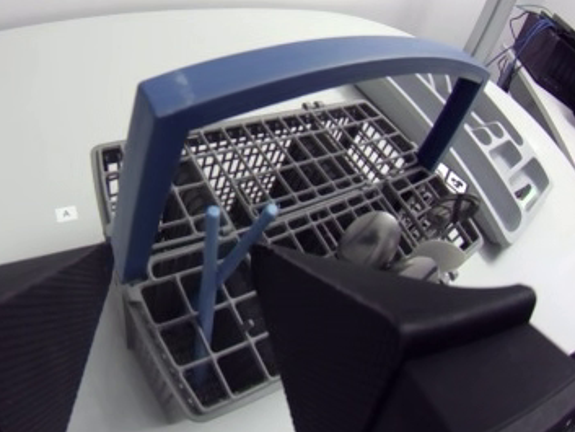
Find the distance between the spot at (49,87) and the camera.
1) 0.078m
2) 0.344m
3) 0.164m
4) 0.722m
2) 0.344m
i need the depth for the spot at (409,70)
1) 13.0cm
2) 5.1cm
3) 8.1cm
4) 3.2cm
1) 13.0cm
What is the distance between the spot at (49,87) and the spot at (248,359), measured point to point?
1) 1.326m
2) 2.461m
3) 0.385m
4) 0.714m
3) 0.385m
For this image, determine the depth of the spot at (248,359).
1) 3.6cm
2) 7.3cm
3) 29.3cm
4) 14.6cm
4) 14.6cm
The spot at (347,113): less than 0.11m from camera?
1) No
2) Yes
1) No
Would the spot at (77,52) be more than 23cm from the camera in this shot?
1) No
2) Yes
2) Yes
